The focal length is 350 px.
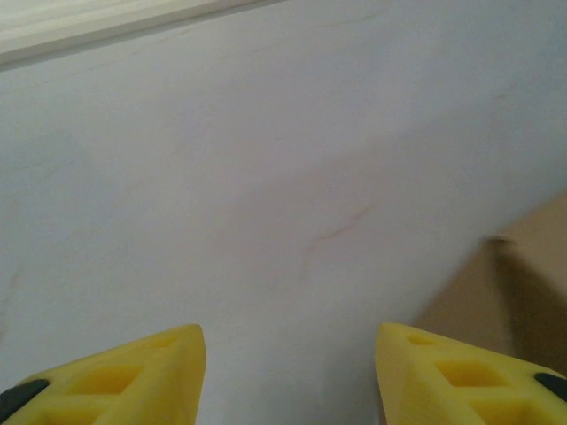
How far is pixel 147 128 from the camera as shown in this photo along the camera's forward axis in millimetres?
310

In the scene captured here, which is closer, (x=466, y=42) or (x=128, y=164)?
(x=128, y=164)

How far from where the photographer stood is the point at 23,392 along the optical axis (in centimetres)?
6.1

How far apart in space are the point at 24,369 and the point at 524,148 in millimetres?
425

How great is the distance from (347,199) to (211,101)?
16.0 cm

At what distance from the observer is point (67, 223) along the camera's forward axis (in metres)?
0.263

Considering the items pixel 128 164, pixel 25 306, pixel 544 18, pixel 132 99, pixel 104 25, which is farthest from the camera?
pixel 544 18

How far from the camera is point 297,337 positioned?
231 mm

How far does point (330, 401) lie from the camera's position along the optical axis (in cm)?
21.4

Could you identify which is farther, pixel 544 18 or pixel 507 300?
pixel 544 18

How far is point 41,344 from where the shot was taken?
0.730ft

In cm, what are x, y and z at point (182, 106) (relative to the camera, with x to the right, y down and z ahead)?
(-9.4, -9.8, 32.4)

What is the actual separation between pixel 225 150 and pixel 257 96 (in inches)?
2.77

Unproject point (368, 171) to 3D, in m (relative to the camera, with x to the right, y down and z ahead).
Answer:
(0.072, -0.035, 0.297)

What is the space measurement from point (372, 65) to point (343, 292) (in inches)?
9.58

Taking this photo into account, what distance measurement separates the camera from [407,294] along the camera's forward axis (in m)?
0.247

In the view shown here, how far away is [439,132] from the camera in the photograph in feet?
1.053

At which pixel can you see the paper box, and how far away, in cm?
(523, 283), 24.8 cm
